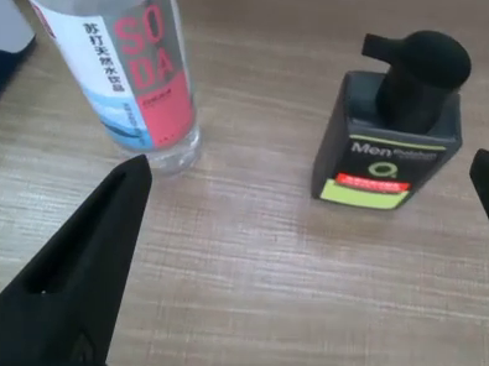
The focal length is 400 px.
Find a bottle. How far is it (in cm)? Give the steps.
Location: (393, 139)
Edge pixels: (337, 101), (461, 144)
Size in the image = √((461 - 337)² + (144 - 101)²) = 131 px
True size ≈ 6.7 cm
Depth = focal length × true size / size in the image = 400 × 6.7 / 131 = 20.5 cm
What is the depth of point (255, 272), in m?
0.262
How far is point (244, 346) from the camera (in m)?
0.244
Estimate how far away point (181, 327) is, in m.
0.245
